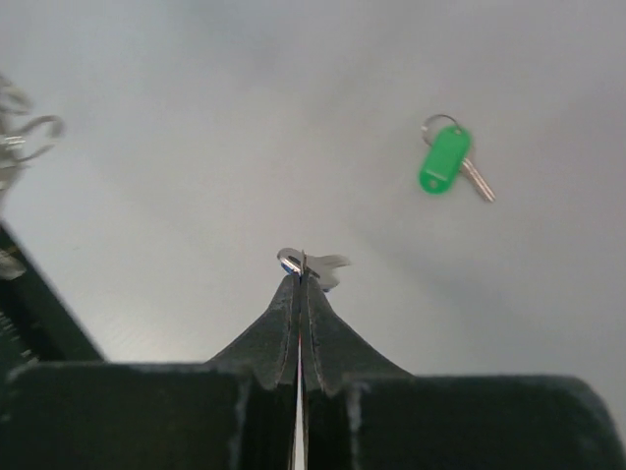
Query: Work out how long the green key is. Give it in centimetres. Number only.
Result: 4.9
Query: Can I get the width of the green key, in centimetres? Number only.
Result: 2.2
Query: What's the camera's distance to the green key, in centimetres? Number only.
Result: 27.6
